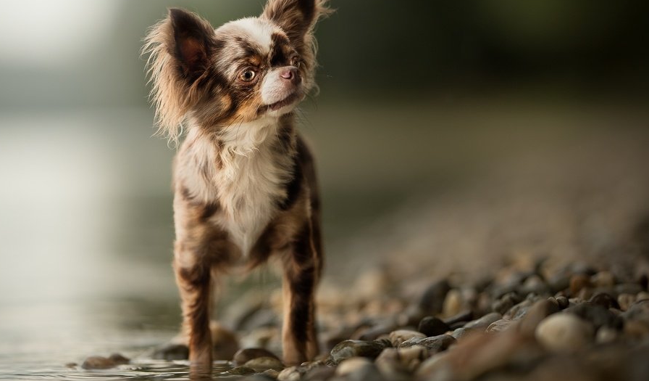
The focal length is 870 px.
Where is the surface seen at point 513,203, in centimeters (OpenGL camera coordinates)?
(213, -15, -978)

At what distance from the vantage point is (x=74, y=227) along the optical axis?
31.5 feet

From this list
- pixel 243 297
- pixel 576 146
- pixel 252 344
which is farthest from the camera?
pixel 576 146

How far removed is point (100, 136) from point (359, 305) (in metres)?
17.6

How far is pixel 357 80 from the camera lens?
746 inches

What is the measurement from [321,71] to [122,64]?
1487 centimetres

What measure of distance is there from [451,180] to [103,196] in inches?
198

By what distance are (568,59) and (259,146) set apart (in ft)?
58.8

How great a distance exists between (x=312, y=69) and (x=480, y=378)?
2055 mm

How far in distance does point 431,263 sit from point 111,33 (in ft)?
43.5

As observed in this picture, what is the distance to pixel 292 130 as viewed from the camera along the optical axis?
3862mm

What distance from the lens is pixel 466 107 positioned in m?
20.0

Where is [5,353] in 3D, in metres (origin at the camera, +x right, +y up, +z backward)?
(-1.58, -0.81, -4.32)

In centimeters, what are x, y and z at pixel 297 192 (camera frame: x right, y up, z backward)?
(-12, -1, -387)

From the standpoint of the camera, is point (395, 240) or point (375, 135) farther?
point (375, 135)

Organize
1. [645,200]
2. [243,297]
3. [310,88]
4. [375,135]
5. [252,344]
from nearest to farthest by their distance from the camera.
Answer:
[310,88] → [252,344] → [243,297] → [645,200] → [375,135]

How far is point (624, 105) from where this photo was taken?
19.1 metres

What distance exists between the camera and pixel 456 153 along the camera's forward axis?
1607 centimetres

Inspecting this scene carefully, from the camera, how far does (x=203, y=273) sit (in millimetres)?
3904

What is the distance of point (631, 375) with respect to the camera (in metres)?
2.15

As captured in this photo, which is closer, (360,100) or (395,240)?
(395,240)

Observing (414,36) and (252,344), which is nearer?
(252,344)

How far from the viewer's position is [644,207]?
7083 millimetres
